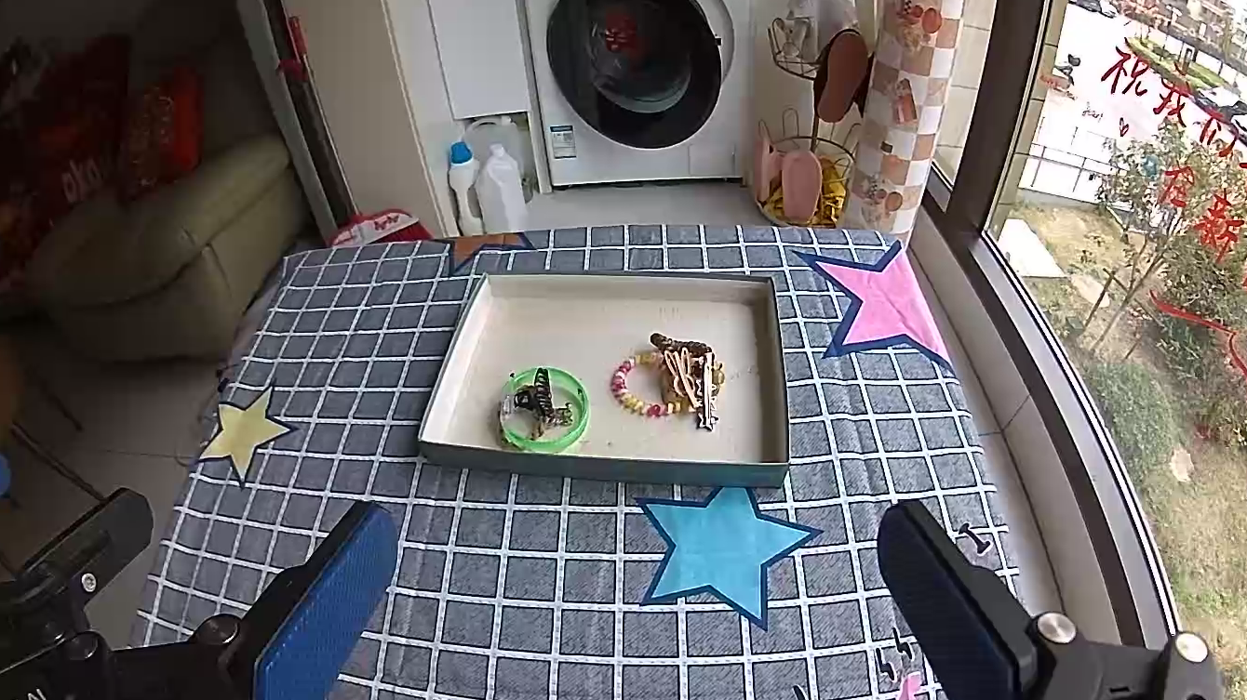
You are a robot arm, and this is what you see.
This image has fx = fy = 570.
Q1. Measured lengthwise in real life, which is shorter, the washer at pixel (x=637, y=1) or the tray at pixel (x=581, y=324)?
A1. the tray

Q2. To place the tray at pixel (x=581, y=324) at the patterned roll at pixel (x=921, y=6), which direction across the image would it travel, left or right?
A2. right

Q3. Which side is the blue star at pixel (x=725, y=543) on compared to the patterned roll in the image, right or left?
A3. left

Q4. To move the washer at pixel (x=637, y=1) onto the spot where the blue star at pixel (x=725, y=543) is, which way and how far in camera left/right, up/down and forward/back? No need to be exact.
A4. right 6 cm, down 94 cm and back 77 cm

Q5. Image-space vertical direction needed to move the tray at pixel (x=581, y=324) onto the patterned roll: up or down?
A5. up

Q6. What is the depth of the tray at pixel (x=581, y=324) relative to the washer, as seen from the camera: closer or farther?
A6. closer

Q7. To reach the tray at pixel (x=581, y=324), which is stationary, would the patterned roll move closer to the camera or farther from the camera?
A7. closer

